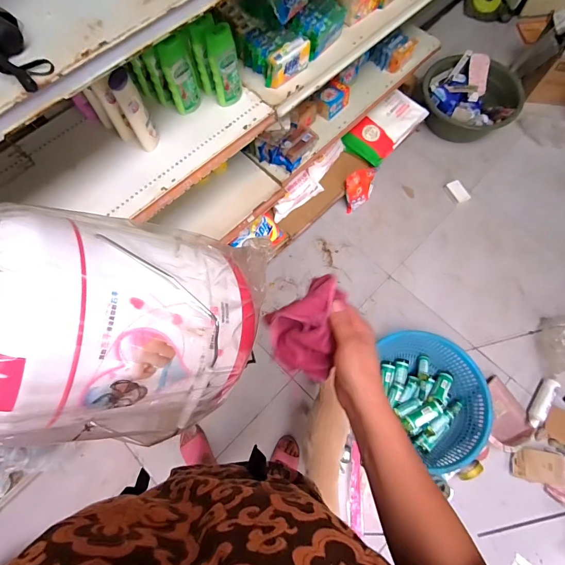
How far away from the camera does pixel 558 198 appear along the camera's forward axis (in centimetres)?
138.4

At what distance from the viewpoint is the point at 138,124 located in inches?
28.44

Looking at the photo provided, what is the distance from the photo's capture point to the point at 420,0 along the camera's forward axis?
0.946m

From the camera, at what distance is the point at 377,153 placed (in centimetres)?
141.7

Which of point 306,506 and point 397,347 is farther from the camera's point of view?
point 397,347

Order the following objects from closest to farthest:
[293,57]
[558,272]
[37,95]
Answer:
[37,95] < [293,57] < [558,272]

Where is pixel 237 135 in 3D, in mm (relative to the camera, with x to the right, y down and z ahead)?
(-106, -344, 796)

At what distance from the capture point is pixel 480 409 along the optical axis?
3.741 ft

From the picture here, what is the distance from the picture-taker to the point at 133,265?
0.246m

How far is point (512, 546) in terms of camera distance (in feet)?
3.666

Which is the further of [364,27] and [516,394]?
[516,394]

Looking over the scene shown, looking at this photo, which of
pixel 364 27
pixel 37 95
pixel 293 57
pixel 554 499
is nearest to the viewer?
pixel 37 95

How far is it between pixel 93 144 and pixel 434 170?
1321 millimetres

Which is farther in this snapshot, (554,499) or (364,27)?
(554,499)

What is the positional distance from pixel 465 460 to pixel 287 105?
1188 mm

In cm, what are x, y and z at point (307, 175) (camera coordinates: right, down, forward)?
(10.1, -43.1, 136.9)

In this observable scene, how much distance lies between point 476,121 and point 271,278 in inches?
43.20

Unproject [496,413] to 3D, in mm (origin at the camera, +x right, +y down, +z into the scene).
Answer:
(791, 486, 1257)

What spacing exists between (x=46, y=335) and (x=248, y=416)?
3.729ft

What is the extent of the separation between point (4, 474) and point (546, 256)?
205.2 cm

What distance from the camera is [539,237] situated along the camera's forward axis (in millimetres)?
1406

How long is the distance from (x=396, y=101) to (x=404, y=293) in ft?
2.688

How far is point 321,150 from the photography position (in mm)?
1127
